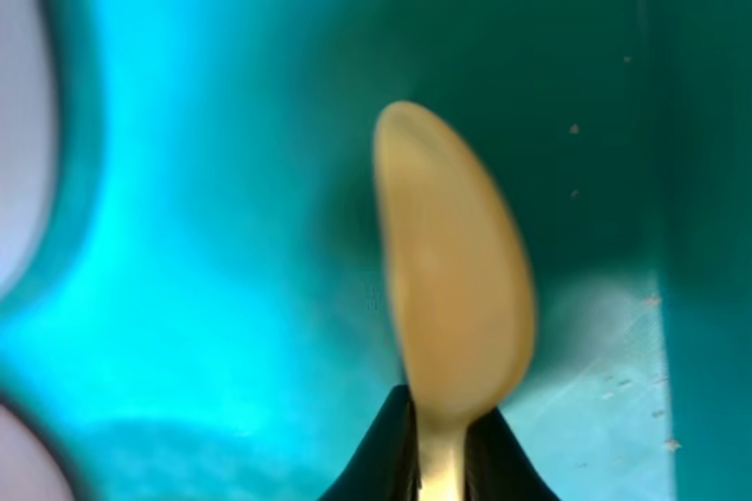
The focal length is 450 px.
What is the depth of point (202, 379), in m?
0.114
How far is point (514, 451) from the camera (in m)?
0.066
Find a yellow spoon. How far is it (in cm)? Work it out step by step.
Position in the image: (460, 283)
Edge pixels: (390, 307), (530, 285)
Span in pixels = √((530 - 390)² + (307 - 285)²) = 142 px
Physical span ≈ 2.8 cm
Distance from the camera = focal length × physical span / span in pixels = 450 × 2.8 / 142 = 8.9 cm
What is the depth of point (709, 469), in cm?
9.2
